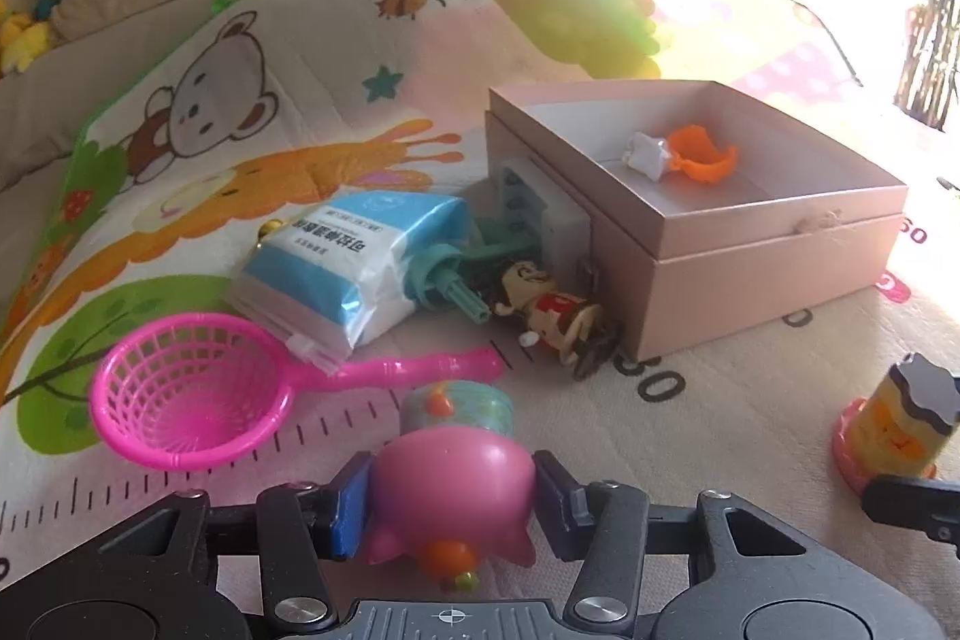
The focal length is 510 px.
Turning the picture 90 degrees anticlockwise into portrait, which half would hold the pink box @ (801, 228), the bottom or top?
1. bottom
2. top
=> 2
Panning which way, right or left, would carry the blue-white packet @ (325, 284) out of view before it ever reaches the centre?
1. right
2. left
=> 1
